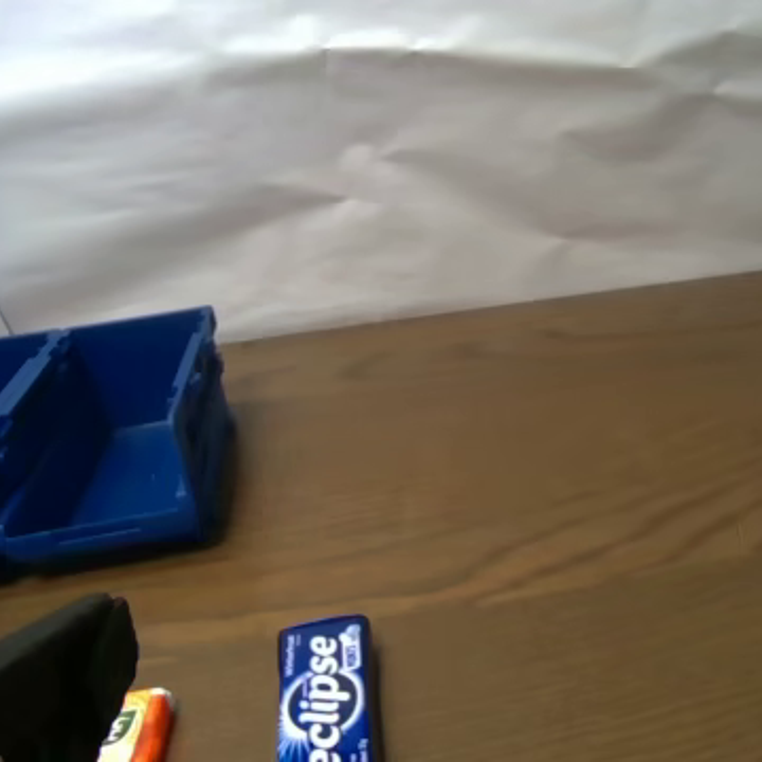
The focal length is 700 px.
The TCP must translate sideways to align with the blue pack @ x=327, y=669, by 2.2 inches left.
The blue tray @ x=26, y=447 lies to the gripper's left.
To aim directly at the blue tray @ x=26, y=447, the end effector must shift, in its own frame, down.
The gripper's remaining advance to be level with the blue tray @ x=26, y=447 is 9.3 inches.
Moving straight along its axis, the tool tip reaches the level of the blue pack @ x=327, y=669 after 4.5 inches.
